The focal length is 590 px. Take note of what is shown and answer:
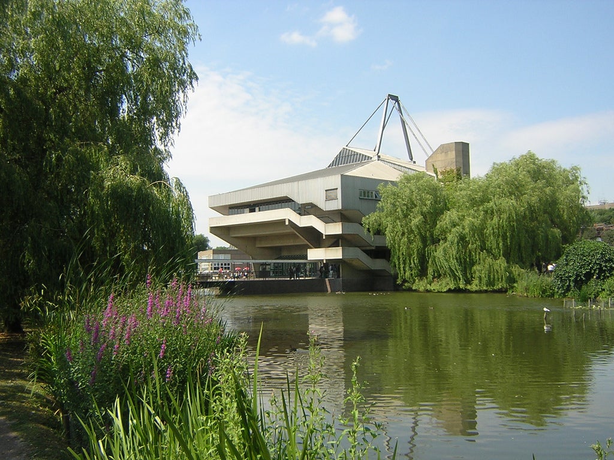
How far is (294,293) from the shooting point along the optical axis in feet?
125

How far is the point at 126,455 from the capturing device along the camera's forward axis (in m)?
3.06

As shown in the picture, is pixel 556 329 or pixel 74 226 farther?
pixel 556 329

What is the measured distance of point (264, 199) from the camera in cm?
4838

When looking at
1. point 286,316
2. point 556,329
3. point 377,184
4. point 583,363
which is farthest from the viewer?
point 377,184

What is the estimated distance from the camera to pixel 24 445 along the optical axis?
4.82 metres

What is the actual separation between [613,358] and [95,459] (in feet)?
32.6

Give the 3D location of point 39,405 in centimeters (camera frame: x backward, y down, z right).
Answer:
(-641, 189, -288)

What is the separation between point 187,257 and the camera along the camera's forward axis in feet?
34.2

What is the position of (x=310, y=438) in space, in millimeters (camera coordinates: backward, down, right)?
(-3244, 1143, 18)

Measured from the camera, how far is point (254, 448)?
2803 millimetres

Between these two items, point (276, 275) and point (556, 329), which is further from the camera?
point (276, 275)

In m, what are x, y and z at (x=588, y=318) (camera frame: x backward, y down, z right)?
(-17.41, 2.60, 8.26)

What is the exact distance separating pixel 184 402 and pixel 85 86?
9.89m

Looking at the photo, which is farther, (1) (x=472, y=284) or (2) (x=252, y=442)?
(1) (x=472, y=284)

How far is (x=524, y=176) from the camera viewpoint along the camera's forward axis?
32031mm

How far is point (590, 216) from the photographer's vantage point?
108 feet

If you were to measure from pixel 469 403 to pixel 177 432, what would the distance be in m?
5.79

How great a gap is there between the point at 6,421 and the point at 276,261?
3917cm

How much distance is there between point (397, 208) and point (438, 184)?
117 inches

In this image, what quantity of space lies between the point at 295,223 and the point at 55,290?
112 feet

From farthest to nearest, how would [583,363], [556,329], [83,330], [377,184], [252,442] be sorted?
1. [377,184]
2. [556,329]
3. [583,363]
4. [83,330]
5. [252,442]

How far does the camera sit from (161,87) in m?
13.5
